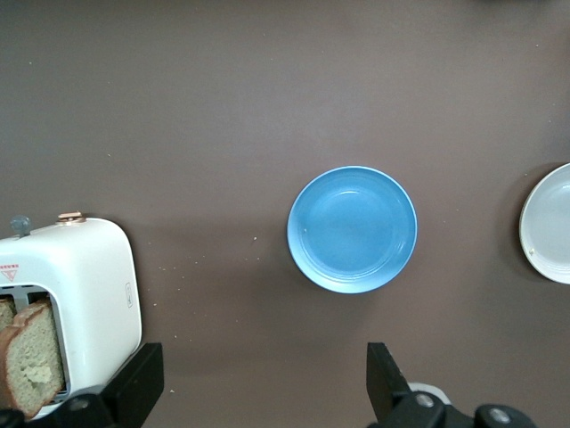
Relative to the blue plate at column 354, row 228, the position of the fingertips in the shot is lower.
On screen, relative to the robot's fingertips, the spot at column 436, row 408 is lower.
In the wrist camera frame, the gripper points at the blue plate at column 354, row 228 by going up.
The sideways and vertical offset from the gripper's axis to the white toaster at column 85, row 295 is 23 cm to the left and 5 cm down.
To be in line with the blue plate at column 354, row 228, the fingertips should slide 11 cm to the right.
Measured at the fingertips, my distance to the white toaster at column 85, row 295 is 34 cm.
